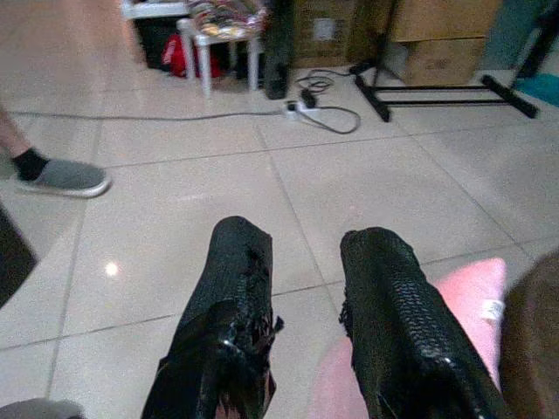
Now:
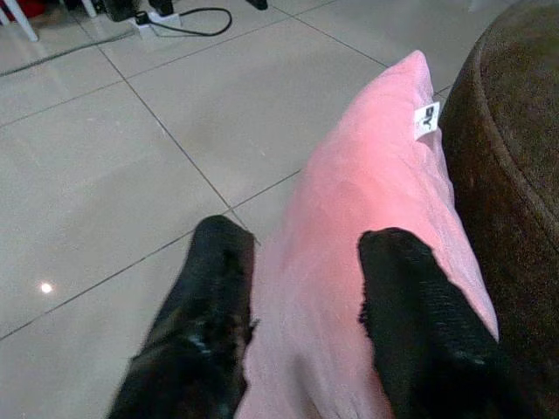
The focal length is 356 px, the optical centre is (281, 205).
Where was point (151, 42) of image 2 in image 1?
[292, 125]
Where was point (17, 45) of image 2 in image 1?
[195, 99]
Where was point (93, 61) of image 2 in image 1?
[246, 128]
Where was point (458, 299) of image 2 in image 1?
on the gripper
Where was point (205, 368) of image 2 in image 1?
on the gripper
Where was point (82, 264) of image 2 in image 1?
hidden
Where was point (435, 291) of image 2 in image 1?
on the gripper
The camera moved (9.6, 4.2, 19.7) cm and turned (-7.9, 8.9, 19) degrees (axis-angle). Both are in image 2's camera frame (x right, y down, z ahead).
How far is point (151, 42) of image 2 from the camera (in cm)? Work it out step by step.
Match in image 1: (292, 125)
Lens distortion: small
Corrected for the turn = (292, 125) rotated by (7.9, -8.9, -19) degrees = (200, 81)
Disparity in x = 200 − 151 = 49 px
Pixels from centre = 200 − 281 = -81 px
Depth = (focal length × move right − pixels from centre × move ahead) / disparity = (356 × 9.6 − (-81) × 19.7) / 49 = (3417.6 − (-1595.7)) / 49 = 5013.3 / 49 = 102.3 cm
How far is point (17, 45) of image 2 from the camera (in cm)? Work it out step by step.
Match in image 1: (195, 99)
Lens distortion: small
Corrected for the turn = (195, 99) rotated by (7.9, -8.9, -19) degrees = (86, 84)
Disparity in x = 86 − 17 = 69 px
Pixels from centre = 86 − 281 = -195 px
Depth = (focal length × move right − pixels from centre × move ahead) / disparity = (356 × 9.6 − (-195) × 19.7) / 69 = (3417.6 − (-3841.5)) / 69 = 7259.1 / 69 = 105.2 cm
